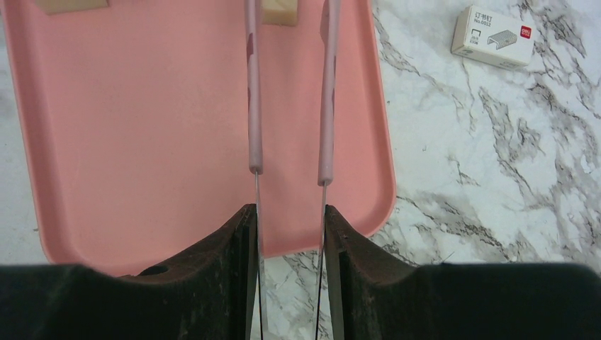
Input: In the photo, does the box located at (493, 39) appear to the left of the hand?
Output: No.
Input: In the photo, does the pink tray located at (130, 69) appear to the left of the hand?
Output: Yes.
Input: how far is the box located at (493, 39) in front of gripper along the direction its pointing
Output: Around 132 millimeters.
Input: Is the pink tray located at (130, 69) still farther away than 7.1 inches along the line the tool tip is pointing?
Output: No.
